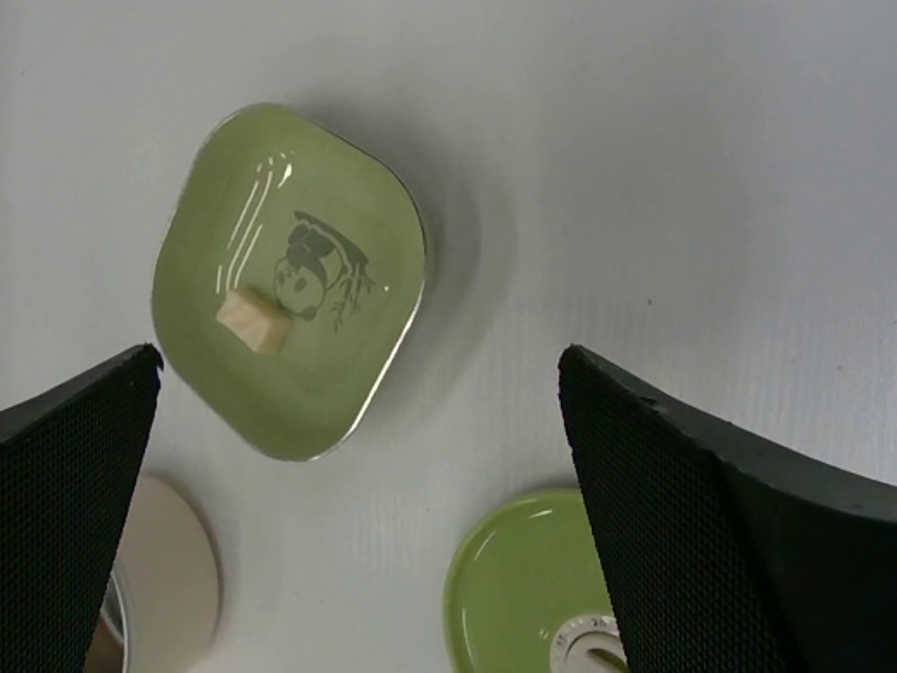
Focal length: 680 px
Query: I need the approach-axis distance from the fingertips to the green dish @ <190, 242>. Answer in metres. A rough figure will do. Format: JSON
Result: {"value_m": 0.15}
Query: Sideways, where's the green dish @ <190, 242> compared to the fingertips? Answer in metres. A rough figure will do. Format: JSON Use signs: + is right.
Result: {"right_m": -0.09}
